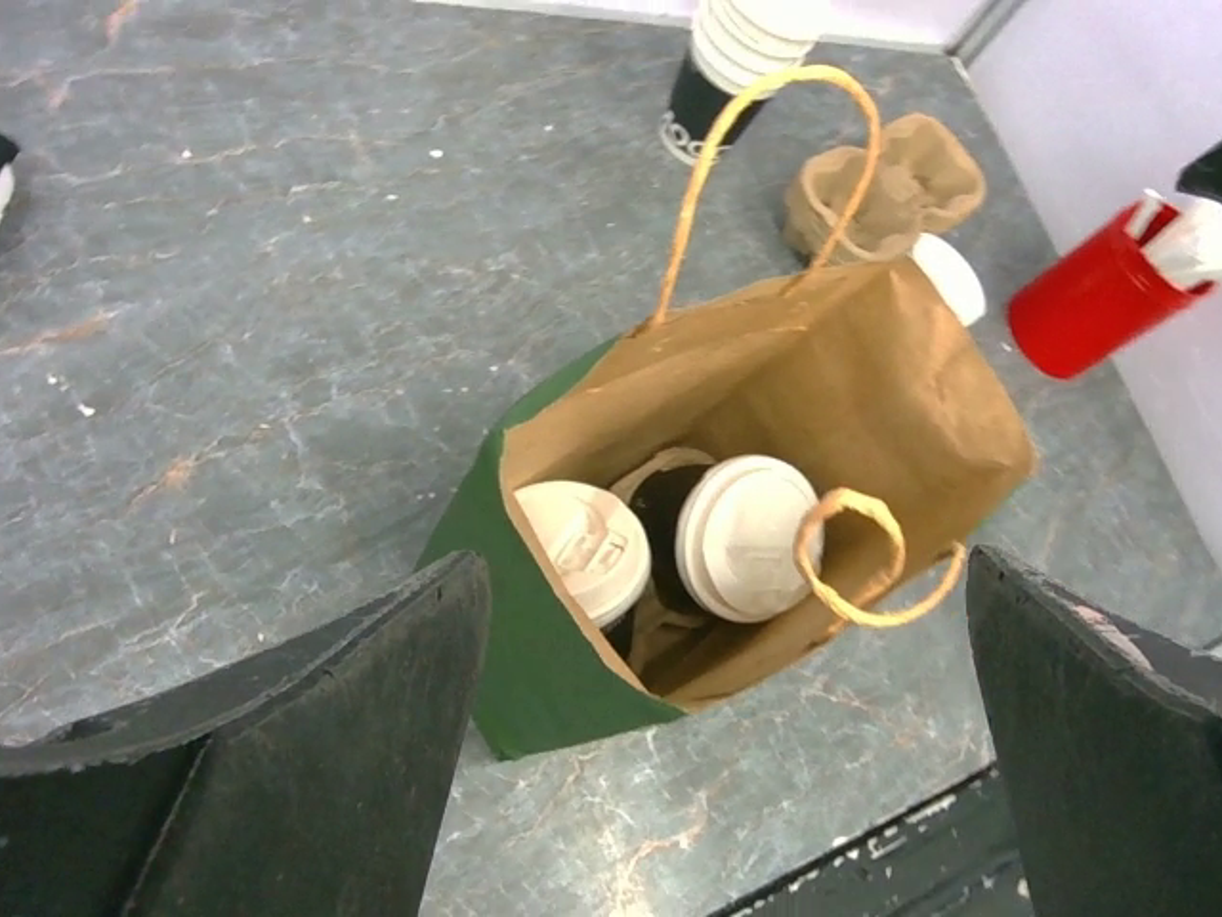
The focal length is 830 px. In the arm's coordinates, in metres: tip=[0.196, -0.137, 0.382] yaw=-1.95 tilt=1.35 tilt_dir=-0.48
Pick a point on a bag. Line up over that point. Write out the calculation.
Bag: pixel (820, 371)
Where the gripper would land: (450, 759)
Offset right in the picture: about 0.141 m
Offset up in the picture: about 0.182 m
Picture right, in the arm's axes = (cos(yaw), sin(yaw)) = (cos(-1.95), sin(-1.95)) = (-0.370, -0.929)
Picture up, in the arm's axes = (-sin(yaw), cos(yaw)) = (0.929, -0.370)
Move = offset right * picture right + offset up * picture up = 0.141 * (-0.370, -0.929) + 0.182 * (0.929, -0.370) = (0.117, -0.198) m
Target = tip + move = (0.196, -0.137) + (0.117, -0.198) = (0.313, -0.335) m
Distance to move = sqrt(0.117^2 + (-0.198)^2) = 0.230 m
Lined up before the move (within 0.02 m)? 0.230 >= 0.02, so no
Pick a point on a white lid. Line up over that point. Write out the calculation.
White lid: pixel (583, 524)
Where the gripper would land: (450, 759)
Offset right in the picture: about 0.032 m
Offset up in the picture: about 0.098 m
Picture right, in the arm's axes = (cos(yaw), sin(yaw)) = (cos(-1.95), sin(-1.95)) = (-0.370, -0.929)
Picture up, in the arm's axes = (-sin(yaw), cos(yaw)) = (0.929, -0.370)
Move = offset right * picture right + offset up * picture up = 0.032 * (-0.370, -0.929) + 0.098 * (0.929, -0.370) = (0.079, -0.066) m
Target = tip + move = (0.196, -0.137) + (0.079, -0.066) = (0.275, -0.203) m
Distance to move = sqrt(0.079^2 + (-0.066)^2) = 0.103 m
Lined up before the move (within 0.02 m)? 0.103 >= 0.02, so no
